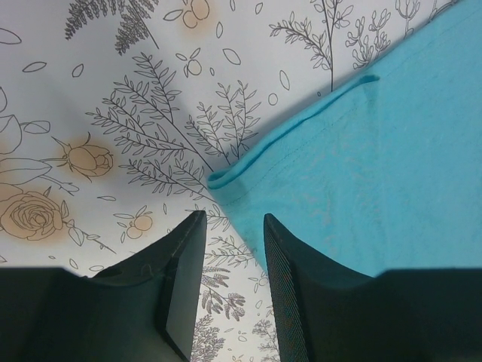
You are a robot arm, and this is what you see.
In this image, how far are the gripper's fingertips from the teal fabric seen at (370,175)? From the end effector fingertips to the teal fabric it is 5 inches.
